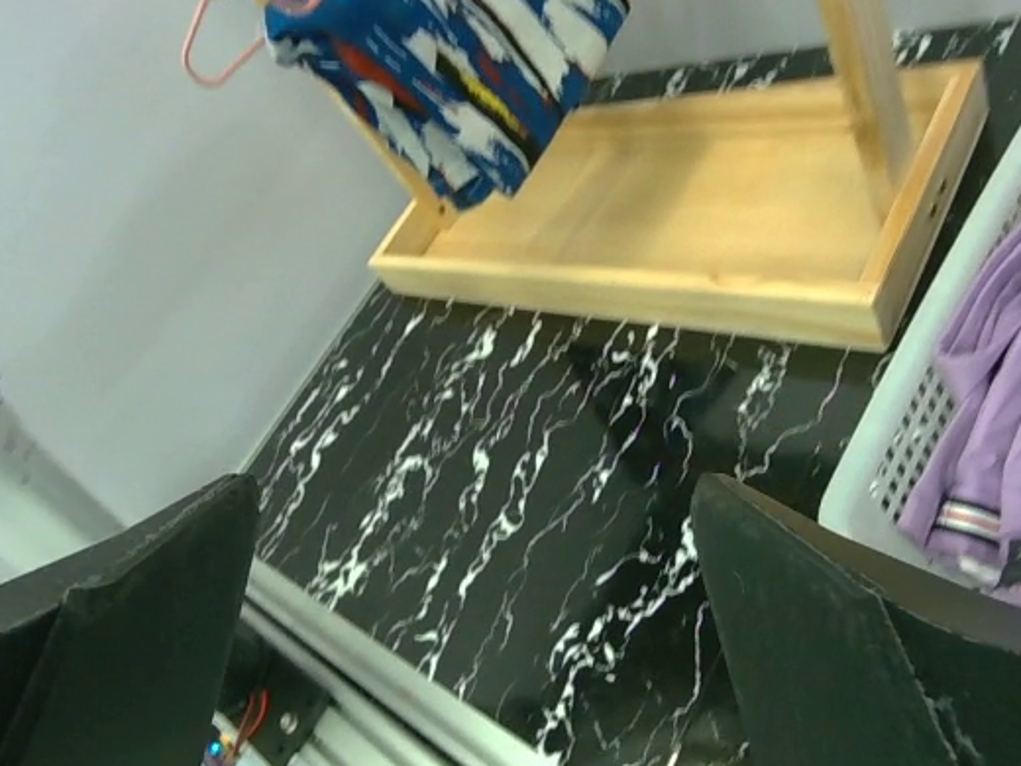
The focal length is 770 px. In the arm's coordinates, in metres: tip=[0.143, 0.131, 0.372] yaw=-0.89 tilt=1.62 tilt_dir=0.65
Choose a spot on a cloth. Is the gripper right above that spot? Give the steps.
Cloth: at (1010, 484)
Where the gripper would land: below the image
Gap right in the image ≈ 0.125 m
Gap up in the image ≈ 0.139 m
Image right, in the arm's axes = (cos(yaw), sin(yaw)) = (cos(-0.89), sin(-0.89)) = (0.629, -0.777)
Image up, in the arm's axes = (-sin(yaw), cos(yaw)) = (0.777, 0.629)
Move = gap right * image right + gap up * image up = 0.125 * (0.629, -0.777) + 0.139 * (0.777, 0.629) = (0.187, -0.010) m
Target = tip + move = (0.143, 0.131) + (0.187, -0.010) = (0.330, 0.121) m
Length of the move = sqrt(0.187^2 + (-0.010)^2) = 0.187 m
Lined up (within 0.02 m)? 0.187 >= 0.02, so no
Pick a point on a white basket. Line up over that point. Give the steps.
White basket: at (904, 419)
Where the gripper would land: below the image
Gap right in the image ≈ 0.092 m
Gap up in the image ≈ 0.170 m
Image right, in the arm's axes = (cos(yaw), sin(yaw)) = (cos(-0.89), sin(-0.89)) = (0.629, -0.777)
Image up, in the arm's axes = (-sin(yaw), cos(yaw)) = (0.777, 0.629)
Move = gap right * image right + gap up * image up = 0.092 * (0.629, -0.777) + 0.170 * (0.777, 0.629) = (0.190, 0.035) m
Target = tip + move = (0.143, 0.131) + (0.190, 0.035) = (0.333, 0.166) m
Length of the move = sqrt(0.190^2 + 0.035^2) = 0.193 m
Lined up already (within 0.02 m)? 0.193 >= 0.02, so no
